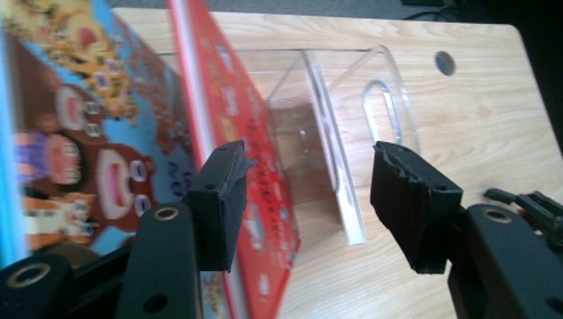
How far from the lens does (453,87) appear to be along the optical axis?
52.4 cm

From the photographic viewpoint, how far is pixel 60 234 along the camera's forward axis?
0.307 ft

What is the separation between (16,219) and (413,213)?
11.2 cm

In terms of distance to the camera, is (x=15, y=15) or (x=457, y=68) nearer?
(x=15, y=15)

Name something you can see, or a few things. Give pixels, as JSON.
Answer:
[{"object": "clear bookend", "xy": [339, 165]}, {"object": "clear acrylic holder", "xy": [391, 85]}]

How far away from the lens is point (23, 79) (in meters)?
0.094

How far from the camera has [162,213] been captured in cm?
7.1

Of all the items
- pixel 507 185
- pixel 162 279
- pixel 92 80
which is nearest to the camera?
pixel 162 279

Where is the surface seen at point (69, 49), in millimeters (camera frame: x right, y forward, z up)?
(-87, 117, 45)

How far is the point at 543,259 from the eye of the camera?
5.5 centimetres

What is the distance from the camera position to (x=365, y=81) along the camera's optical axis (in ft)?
1.050

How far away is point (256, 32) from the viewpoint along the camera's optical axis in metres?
0.409

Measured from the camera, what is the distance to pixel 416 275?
41.6 cm

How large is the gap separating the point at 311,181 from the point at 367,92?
0.381 feet

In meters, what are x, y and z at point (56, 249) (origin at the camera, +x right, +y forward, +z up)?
(-0.072, 0.091, -0.029)

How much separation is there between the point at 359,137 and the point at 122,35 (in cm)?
34.0

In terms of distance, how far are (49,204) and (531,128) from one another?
0.760 meters
